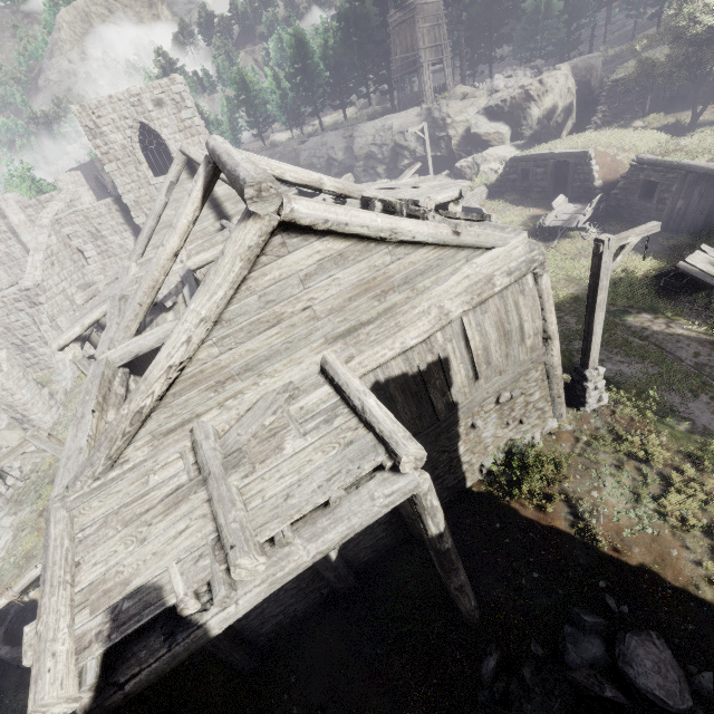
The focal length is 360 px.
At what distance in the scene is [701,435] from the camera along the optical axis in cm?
877

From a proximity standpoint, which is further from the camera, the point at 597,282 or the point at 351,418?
the point at 597,282

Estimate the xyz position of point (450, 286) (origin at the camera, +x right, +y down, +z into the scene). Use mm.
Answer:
(1699, -1292, 6512)

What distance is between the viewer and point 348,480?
14.8 feet

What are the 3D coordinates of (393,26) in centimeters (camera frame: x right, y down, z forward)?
(304, -2770, 2989)

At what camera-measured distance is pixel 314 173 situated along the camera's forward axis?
29.5ft

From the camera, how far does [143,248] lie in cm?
1582

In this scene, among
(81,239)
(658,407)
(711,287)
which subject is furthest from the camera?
(81,239)

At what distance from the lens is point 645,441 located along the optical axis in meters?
8.96

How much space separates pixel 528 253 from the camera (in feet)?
23.1

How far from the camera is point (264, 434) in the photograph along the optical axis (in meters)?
5.33

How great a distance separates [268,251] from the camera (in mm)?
4758

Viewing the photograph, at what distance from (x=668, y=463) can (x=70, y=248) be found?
31.8 meters

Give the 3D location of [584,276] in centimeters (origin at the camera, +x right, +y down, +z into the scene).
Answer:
(930, -331, 1462)

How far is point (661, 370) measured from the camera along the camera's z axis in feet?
34.1

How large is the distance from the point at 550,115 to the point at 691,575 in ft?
94.0

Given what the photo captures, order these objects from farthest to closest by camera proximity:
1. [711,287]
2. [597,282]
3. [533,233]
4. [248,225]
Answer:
[533,233] > [711,287] > [597,282] > [248,225]

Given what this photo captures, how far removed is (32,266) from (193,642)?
25.4 meters

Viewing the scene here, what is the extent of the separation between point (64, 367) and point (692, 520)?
27462mm

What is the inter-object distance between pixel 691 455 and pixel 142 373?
1460 centimetres

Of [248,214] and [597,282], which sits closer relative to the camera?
[248,214]

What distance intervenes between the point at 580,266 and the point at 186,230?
1481cm

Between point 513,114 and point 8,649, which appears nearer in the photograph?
point 8,649
